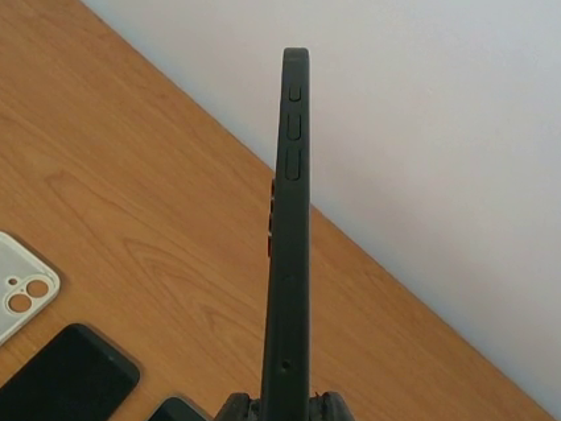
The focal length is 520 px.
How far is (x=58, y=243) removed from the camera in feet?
1.436

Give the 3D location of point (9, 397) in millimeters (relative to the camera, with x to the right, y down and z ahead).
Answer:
(-189, 131, 350)

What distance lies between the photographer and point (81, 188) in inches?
18.84

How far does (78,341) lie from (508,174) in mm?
389

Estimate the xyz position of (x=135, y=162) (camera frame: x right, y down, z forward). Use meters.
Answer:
(-0.146, -0.047, 0.522)

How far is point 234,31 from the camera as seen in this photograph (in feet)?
1.774

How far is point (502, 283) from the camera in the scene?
0.522 metres

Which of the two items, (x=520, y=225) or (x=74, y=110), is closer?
(x=520, y=225)

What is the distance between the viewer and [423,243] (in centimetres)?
54.8

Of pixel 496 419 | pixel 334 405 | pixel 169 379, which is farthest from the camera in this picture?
pixel 496 419

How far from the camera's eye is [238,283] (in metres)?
0.492

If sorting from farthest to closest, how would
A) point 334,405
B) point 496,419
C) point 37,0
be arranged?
point 37,0 → point 496,419 → point 334,405

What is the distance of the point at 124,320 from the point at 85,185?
0.139 metres

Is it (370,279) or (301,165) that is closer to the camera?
(301,165)

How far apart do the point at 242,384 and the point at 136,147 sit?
26.3 cm

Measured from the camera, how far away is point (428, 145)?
0.490 metres

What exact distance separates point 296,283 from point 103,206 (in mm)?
416

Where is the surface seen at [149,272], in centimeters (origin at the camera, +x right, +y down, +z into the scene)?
(-11.6, 5.6, 45.9)

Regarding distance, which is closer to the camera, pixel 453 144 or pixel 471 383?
pixel 453 144

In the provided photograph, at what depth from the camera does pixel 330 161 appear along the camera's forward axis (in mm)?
560

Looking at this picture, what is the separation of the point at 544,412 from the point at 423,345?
166 mm

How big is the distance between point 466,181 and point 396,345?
0.180m

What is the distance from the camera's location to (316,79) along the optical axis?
518 mm
